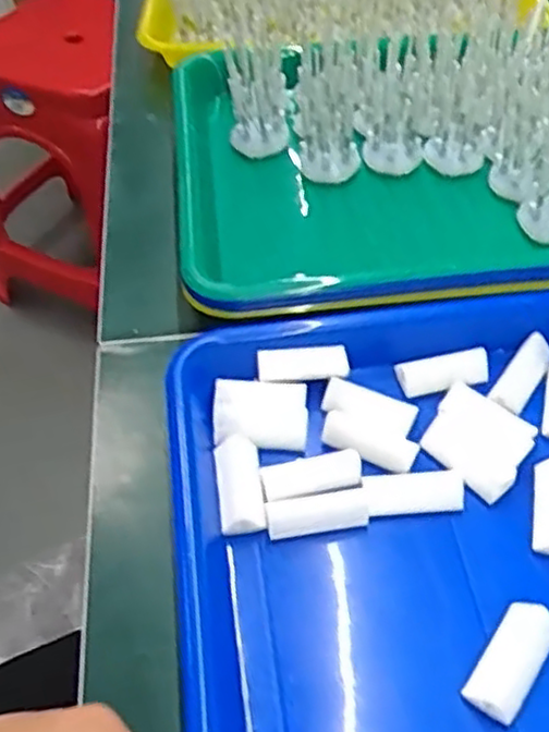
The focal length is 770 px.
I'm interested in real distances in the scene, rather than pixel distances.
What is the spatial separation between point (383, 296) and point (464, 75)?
186 mm

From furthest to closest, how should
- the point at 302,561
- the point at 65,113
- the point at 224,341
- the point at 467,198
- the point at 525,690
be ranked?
the point at 65,113
the point at 467,198
the point at 224,341
the point at 302,561
the point at 525,690

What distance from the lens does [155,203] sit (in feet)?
1.626

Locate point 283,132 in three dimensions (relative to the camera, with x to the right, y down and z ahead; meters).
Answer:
(0.006, -0.153, 0.504)

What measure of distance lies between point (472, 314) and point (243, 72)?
238mm

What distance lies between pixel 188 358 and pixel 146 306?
0.069 m

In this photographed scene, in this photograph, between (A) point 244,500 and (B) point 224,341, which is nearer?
(A) point 244,500

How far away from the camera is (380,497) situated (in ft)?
1.159

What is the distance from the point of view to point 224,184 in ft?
1.724

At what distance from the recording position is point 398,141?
0.483 m

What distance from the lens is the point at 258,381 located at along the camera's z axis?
38.9 centimetres

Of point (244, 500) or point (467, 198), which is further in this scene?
point (467, 198)

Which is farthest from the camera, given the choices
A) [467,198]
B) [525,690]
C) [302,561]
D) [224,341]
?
[467,198]

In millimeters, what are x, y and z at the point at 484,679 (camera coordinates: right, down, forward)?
(83, 124, 302)

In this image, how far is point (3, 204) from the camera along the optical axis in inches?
52.24

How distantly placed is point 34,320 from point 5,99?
1.342ft

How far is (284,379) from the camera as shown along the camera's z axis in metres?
0.392

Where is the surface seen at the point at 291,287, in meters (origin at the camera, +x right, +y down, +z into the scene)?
(0.009, -0.042, 0.408)

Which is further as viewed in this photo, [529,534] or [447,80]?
[447,80]

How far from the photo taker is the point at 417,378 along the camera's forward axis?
0.397 metres

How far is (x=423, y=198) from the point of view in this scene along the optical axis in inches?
19.73

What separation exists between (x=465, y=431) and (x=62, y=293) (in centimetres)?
104.1

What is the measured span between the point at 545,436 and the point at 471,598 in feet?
0.308
